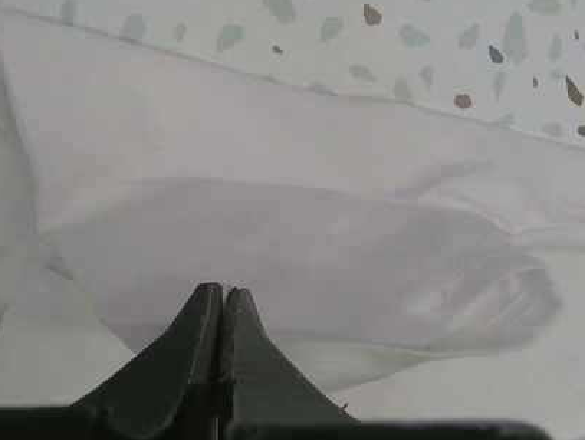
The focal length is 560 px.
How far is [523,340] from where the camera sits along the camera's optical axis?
313 millimetres

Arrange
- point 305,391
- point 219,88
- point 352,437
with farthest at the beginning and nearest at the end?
1. point 219,88
2. point 305,391
3. point 352,437

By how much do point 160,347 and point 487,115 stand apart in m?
0.25

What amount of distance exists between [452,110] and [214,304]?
0.21m

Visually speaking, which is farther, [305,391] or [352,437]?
[305,391]

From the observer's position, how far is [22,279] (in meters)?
0.23

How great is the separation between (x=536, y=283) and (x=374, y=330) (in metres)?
0.10

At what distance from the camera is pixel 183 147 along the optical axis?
244 mm

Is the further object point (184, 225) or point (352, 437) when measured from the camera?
point (184, 225)

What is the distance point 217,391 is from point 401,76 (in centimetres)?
22.9

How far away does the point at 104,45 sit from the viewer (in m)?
0.23

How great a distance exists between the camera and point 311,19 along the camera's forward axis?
0.870ft

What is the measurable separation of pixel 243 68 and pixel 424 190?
0.356 feet

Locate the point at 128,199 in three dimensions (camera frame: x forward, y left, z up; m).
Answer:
(0.237, 0.071, 0.009)

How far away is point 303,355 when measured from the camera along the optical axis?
0.879 ft

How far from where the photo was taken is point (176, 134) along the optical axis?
0.24 metres

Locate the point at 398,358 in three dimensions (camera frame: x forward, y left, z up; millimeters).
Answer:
(283, -52, -69)

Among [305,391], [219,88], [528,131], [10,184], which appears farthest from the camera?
[528,131]

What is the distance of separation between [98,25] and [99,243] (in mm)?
95

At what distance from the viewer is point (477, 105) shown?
29.7 cm

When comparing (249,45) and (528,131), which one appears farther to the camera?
(528,131)

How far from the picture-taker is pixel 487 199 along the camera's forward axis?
0.979ft

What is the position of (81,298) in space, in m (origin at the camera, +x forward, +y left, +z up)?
(0.240, 0.093, -0.034)
